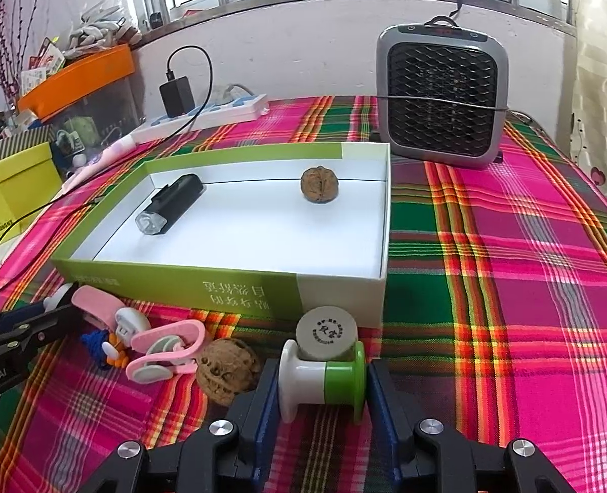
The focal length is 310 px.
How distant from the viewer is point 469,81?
200mm

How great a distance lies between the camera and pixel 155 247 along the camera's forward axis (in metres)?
0.224

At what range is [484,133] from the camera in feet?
0.727

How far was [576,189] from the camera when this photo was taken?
0.227 m

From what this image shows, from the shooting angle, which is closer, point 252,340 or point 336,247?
point 252,340

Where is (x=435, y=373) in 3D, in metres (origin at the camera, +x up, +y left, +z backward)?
(-0.055, -0.059, -0.122)

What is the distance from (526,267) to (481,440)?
4.56 inches

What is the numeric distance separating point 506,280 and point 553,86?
572mm

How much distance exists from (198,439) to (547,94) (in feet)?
2.365

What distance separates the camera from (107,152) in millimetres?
422

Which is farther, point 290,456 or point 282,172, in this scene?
point 282,172

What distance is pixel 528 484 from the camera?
4.0cm

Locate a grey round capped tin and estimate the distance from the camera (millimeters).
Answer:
(327,339), 124 millimeters

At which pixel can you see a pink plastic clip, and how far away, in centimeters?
[167, 351], 13.7 centimeters

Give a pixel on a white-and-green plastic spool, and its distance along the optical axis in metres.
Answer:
[324, 381], 0.102 metres

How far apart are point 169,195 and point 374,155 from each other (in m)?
0.170

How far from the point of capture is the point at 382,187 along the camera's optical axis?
0.781ft

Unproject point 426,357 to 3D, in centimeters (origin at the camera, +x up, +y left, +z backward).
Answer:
(-5.0, -5.6, -12.9)

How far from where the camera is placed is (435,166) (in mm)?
258
